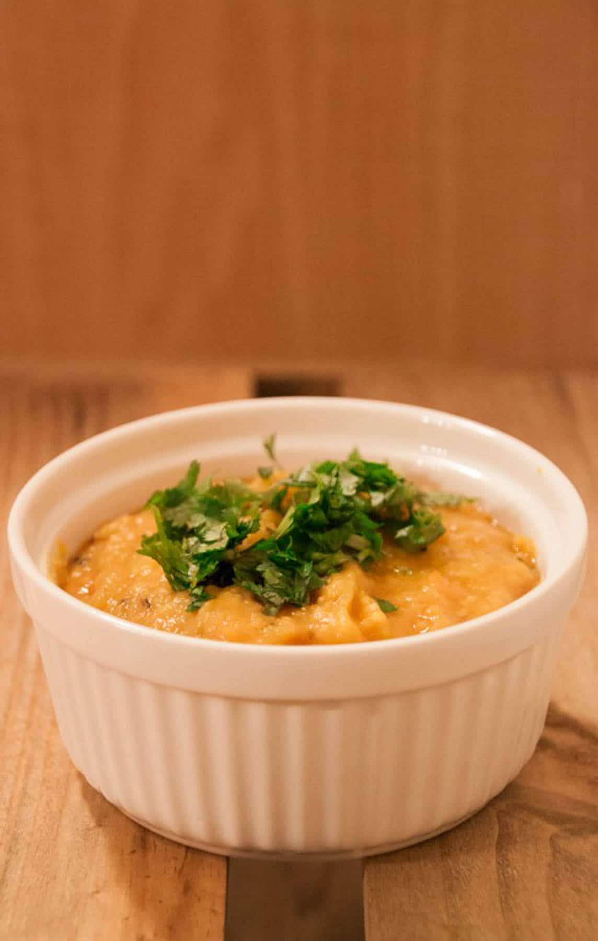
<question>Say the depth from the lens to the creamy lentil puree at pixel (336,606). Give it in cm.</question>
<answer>around 32 cm</answer>
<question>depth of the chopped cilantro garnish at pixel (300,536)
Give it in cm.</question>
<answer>around 33 cm</answer>
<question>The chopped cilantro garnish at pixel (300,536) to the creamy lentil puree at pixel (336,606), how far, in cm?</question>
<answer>around 2 cm</answer>
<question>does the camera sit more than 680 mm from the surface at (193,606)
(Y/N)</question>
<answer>N</answer>
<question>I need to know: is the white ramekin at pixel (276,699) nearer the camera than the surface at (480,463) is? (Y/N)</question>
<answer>Y</answer>
